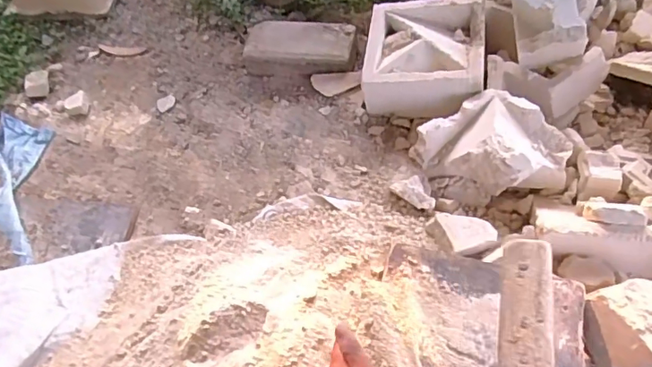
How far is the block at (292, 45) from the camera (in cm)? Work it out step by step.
Edges: (243, 47), (356, 47)
True size ≈ 22.4 cm
Size in the image = 356 - 243 = 113 px
Focal length ≈ 520 px
Depth = focal length · true size / size in the image = 520 · 22.4 / 113 = 103.1 cm
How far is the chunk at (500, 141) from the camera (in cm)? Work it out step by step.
Edges: (416, 128), (565, 173)
True size ≈ 24.5 cm
Size in the image = √((565 - 416)² + (173 - 128)²) = 156 px
Depth = focal length · true size / size in the image = 520 · 24.5 / 156 = 81.7 cm
